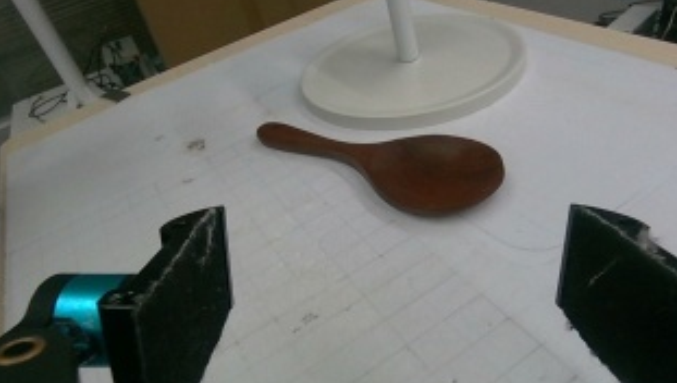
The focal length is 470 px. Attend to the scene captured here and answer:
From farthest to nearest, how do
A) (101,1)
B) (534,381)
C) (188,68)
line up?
(101,1) > (188,68) > (534,381)

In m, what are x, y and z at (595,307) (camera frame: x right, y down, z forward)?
(0.049, 0.022, 0.088)

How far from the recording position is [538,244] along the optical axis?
258 mm

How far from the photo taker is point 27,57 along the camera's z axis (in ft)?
8.171

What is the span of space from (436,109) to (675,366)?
0.316m

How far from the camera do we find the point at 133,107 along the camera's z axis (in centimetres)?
53.8

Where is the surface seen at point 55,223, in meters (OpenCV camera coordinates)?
(-0.230, 0.026, 0.386)

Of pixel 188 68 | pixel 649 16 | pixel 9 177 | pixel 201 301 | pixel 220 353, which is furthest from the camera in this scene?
pixel 649 16

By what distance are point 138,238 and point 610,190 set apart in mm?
316

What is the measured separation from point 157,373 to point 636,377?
0.256 ft

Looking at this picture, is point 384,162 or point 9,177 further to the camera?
point 9,177

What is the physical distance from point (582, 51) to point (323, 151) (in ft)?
0.818

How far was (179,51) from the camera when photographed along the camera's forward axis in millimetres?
1856

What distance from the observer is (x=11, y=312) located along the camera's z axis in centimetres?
31.1

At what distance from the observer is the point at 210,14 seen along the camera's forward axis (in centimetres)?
182.9

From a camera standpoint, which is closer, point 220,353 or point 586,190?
point 220,353

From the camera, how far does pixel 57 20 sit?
233.4cm

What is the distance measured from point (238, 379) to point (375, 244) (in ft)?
0.357

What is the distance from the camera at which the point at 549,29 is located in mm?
471

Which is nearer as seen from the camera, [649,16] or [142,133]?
[142,133]

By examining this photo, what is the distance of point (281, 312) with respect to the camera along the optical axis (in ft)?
0.856

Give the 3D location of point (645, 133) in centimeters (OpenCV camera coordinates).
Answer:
(20.4, -3.8, 31.2)

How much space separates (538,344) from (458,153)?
14.3cm
